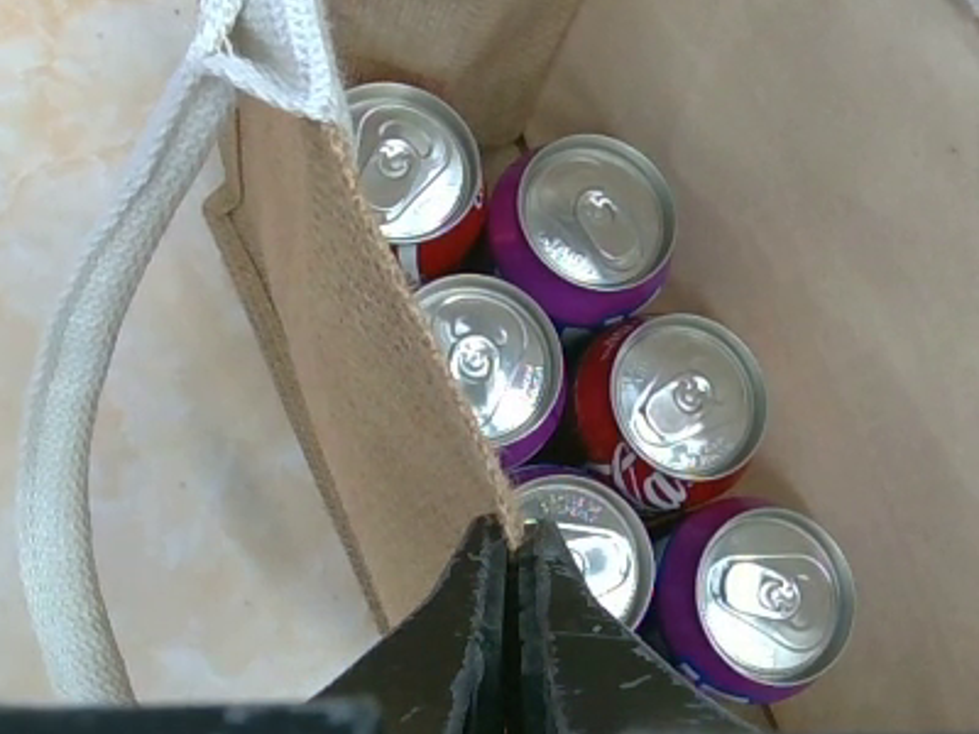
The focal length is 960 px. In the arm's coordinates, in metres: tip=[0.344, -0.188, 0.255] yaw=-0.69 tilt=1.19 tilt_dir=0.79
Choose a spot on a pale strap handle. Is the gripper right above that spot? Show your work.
Pale strap handle: pixel (263, 42)
Going straight down, the gripper lands at: (398, 651)
Error right in the image ≈ -0.043 m
Error up in the image ≈ 0.066 m
Image right, in the arm's axes = (cos(yaw), sin(yaw)) = (cos(-0.69), sin(-0.69)) = (0.771, -0.637)
Image up, in the arm's axes = (-sin(yaw), cos(yaw)) = (0.637, 0.771)
Move = error right · image right + error up · image up = -0.043 · (0.771, -0.637) + 0.066 · (0.637, 0.771) = (0.009, 0.078) m
Goal = tip + move = (0.344, -0.188) + (0.009, 0.078) = (0.353, -0.110) m
Length of the move = √(0.009² + 0.078²) = 0.079 m
Lined up (within 0.02 m)? 0.079 ≥ 0.02, so no
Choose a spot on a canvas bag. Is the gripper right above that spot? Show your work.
Canvas bag: pixel (916, 174)
Going straight down, the gripper lands at: (398, 651)
Error right in the image ≈ 0.110 m
Error up in the image ≈ 0.105 m
Image right, in the arm's axes = (cos(yaw), sin(yaw)) = (cos(-0.69), sin(-0.69)) = (0.771, -0.637)
Image up, in the arm's axes = (-sin(yaw), cos(yaw)) = (0.637, 0.771)
Move = error right · image right + error up · image up = 0.110 · (0.771, -0.637) + 0.105 · (0.637, 0.771) = (0.152, 0.011) m
Goal = tip + move = (0.344, -0.188) + (0.152, 0.011) = (0.496, -0.177) m
Length of the move = √(0.152² + 0.011²) = 0.152 m
Lined up (within 0.02 m)? 0.152 ≥ 0.02, so no
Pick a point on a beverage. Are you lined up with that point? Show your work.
Beverage: pixel (671, 385)
Going straight down, the gripper lands at: (398, 651)
Error right in the image ≈ 0.072 m
Error up in the image ≈ 0.073 m
Image right, in the arm's axes = (cos(yaw), sin(yaw)) = (cos(-0.69), sin(-0.69)) = (0.771, -0.637)
Image up, in the arm's axes = (-sin(yaw), cos(yaw)) = (0.637, 0.771)
Move = error right · image right + error up · image up = 0.072 · (0.771, -0.637) + 0.073 · (0.637, 0.771) = (0.102, 0.010) m
Goal = tip + move = (0.344, -0.188) + (0.102, 0.010) = (0.446, -0.178) m
Length of the move = √(0.102² + 0.010²) = 0.102 m
Lined up (within 0.02 m)? 0.102 ≥ 0.02, so no
